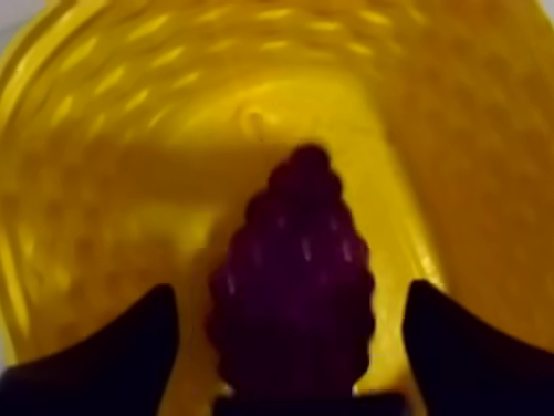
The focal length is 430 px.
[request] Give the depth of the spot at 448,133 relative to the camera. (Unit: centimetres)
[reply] From the viewpoint of this photo, the spot at 448,133 is 17.4 centimetres away.
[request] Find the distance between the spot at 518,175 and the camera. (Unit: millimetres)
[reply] Measured from the camera, the spot at 518,175 is 142 millimetres away.
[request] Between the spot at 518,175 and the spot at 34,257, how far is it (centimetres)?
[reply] Measured in 3D, the distance from the spot at 34,257 to the spot at 518,175 is 17.6 centimetres.
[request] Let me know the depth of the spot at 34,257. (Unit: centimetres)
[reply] The depth of the spot at 34,257 is 12.8 centimetres.
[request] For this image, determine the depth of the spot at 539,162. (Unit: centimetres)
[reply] The camera sees the spot at 539,162 at a depth of 12.9 centimetres.
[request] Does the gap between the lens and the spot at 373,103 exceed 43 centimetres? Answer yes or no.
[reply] No
